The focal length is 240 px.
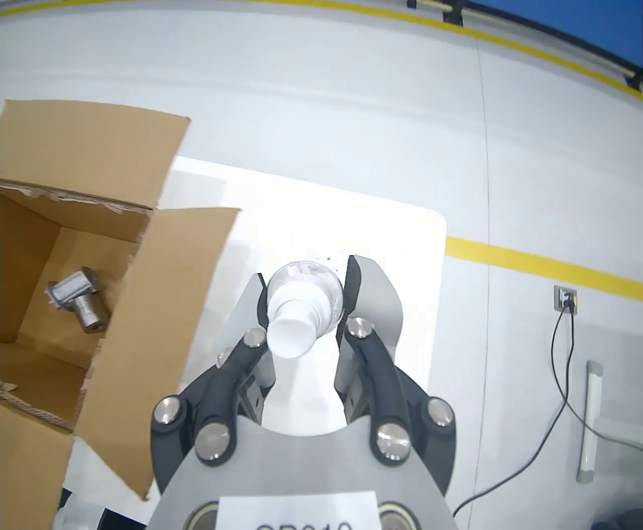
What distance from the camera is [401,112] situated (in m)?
1.31

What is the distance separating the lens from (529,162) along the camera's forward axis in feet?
4.10

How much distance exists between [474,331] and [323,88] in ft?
4.79

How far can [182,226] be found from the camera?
225 millimetres

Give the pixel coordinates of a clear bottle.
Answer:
(294,328)

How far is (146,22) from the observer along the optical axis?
1495 mm

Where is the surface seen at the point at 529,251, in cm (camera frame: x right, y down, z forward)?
(98.6, -6.4, 110.2)

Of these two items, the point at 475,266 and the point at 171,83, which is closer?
the point at 475,266

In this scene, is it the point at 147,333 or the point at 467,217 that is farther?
the point at 467,217

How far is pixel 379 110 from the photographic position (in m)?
1.31

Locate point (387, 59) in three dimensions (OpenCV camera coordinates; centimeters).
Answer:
(42.3, -126.2, 142.2)

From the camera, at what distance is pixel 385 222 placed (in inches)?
17.09

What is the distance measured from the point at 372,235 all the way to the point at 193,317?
32.1cm

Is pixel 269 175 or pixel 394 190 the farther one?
pixel 394 190

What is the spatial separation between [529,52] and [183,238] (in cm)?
249.4

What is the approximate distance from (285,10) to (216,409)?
2317 millimetres

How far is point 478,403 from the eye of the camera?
90.6cm

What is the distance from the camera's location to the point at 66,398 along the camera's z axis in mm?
262
